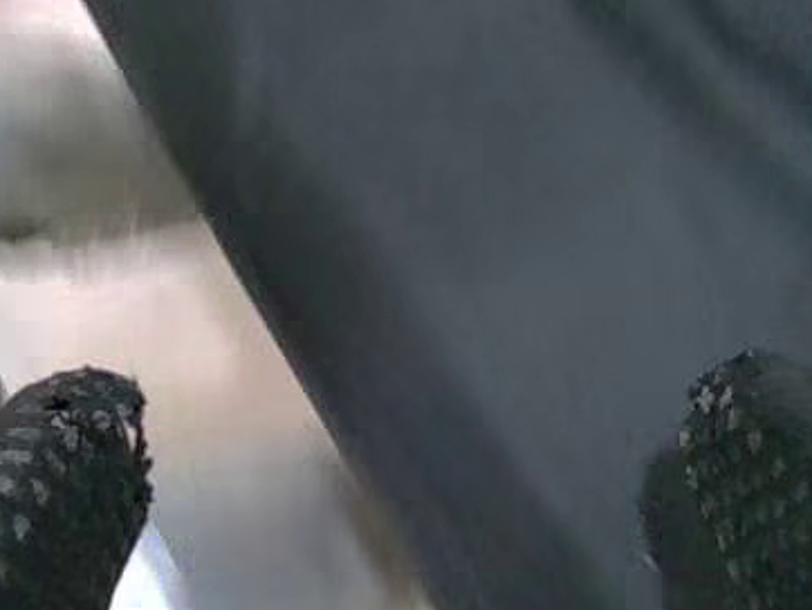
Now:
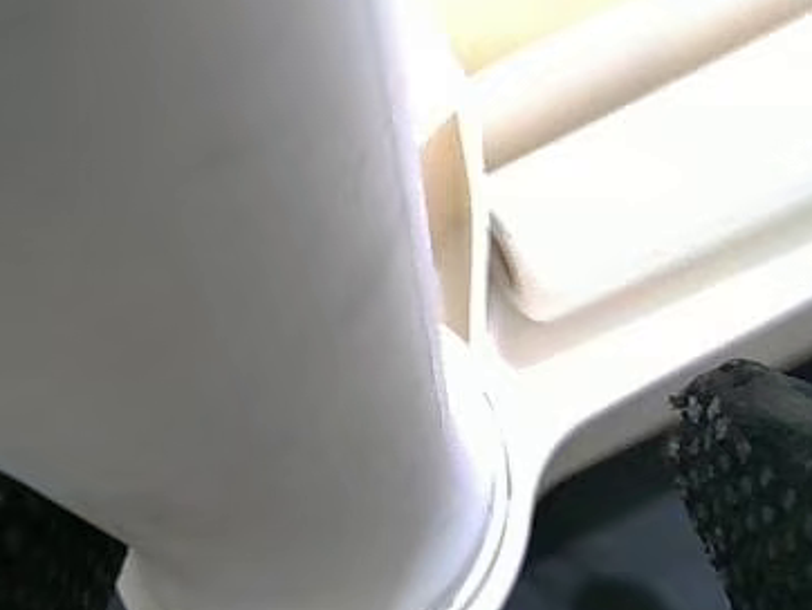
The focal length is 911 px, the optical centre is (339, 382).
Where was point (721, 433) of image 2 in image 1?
on the gripper
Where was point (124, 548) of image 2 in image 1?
on the gripper
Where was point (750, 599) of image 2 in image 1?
on the gripper
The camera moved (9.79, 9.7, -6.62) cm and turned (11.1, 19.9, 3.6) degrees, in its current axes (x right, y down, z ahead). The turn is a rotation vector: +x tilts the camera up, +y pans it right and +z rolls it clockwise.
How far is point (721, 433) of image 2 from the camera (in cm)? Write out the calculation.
Same point in image 1: it moves with the camera, so can't triangulate
Depth by eye: about 8.8 cm
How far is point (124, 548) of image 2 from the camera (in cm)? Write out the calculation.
Same point in image 1: it moves with the camera, so can't triangulate
Depth by eye: about 8.2 cm
